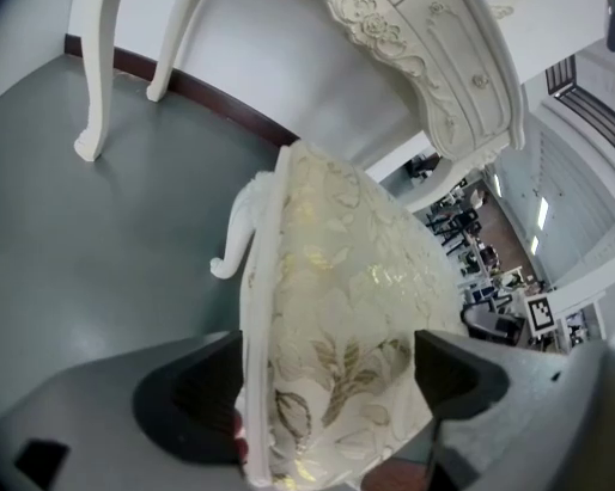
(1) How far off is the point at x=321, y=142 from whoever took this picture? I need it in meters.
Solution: ~0.771 meters.
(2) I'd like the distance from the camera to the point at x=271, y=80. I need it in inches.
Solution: ~21.3 inches.
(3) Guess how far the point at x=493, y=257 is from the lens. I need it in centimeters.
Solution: ~186.5 centimeters.
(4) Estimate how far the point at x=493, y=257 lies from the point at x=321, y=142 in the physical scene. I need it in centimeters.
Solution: ~298.9 centimeters.
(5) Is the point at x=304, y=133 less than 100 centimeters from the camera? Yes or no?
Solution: Yes.
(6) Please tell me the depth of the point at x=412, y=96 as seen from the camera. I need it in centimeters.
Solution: ~44.5 centimeters.
